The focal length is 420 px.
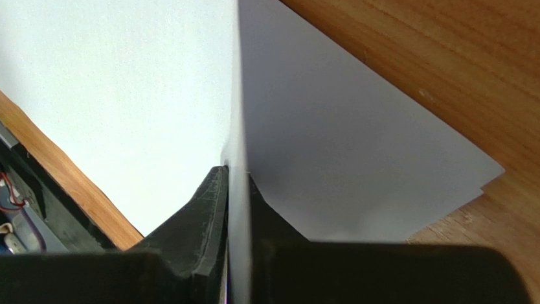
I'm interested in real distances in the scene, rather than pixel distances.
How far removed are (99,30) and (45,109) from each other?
136 millimetres

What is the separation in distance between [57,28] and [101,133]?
0.208ft

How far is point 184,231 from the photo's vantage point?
86mm

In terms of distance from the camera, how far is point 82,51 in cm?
18.8

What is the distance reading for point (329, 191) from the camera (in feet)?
0.427

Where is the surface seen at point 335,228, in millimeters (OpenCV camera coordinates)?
(21, 24, 138)

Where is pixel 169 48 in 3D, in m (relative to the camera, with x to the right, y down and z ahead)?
(-0.035, -0.037, 0.143)

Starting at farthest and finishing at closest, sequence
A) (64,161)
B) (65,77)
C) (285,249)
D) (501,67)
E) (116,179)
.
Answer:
(64,161)
(116,179)
(65,77)
(501,67)
(285,249)

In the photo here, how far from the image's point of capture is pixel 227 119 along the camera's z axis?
0.145 meters

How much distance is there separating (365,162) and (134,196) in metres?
0.177

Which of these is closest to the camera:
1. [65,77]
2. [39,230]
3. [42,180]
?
[65,77]

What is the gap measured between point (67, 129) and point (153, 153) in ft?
0.340

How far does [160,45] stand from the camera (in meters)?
0.145

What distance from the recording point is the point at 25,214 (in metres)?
0.516

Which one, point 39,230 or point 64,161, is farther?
point 39,230

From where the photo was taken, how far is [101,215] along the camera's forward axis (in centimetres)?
32.3

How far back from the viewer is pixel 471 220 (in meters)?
0.104

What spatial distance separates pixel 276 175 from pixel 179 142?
0.054 m

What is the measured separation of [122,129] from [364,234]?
0.133 metres

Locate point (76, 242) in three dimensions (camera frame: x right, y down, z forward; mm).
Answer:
(-204, 96, 427)

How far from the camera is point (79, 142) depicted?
0.263 m

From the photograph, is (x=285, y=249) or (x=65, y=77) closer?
(x=285, y=249)

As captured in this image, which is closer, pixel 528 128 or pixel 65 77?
pixel 528 128
